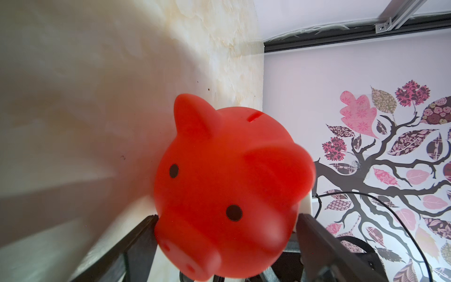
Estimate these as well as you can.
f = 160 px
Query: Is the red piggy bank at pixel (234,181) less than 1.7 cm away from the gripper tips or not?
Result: nope
